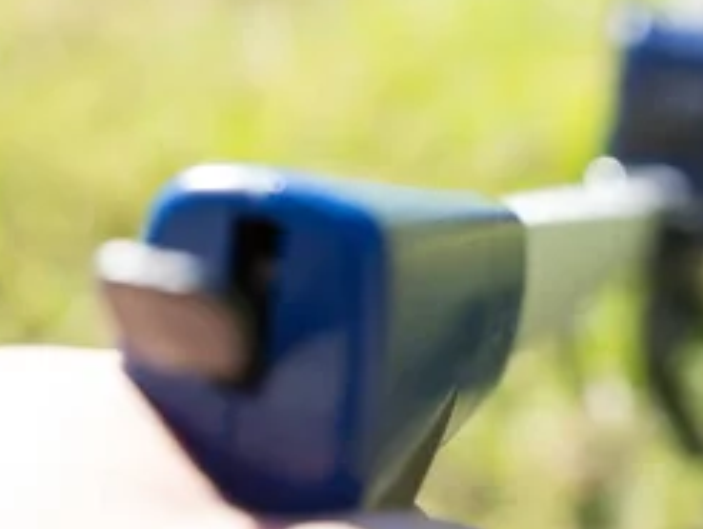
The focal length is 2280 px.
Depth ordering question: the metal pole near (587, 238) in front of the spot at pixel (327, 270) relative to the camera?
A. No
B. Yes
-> A.
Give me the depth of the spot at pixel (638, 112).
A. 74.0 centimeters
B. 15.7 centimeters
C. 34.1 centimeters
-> A.
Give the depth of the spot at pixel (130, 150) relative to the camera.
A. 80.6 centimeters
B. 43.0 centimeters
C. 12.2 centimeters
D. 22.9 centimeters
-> A.
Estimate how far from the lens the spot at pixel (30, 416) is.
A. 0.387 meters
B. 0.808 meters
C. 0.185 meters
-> A.
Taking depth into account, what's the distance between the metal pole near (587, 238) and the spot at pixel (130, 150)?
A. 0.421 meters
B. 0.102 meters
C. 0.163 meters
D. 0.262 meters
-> D.
